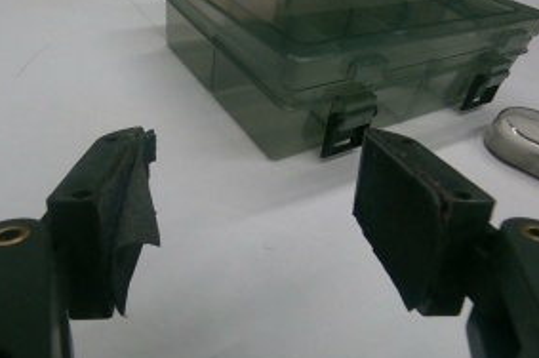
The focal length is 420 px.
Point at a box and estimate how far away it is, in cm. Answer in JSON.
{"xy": [334, 46], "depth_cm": 17.8}
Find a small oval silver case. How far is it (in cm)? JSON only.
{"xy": [534, 141], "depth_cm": 21.8}
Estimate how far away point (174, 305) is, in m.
0.14
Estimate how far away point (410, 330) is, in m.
0.15
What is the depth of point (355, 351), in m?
0.14
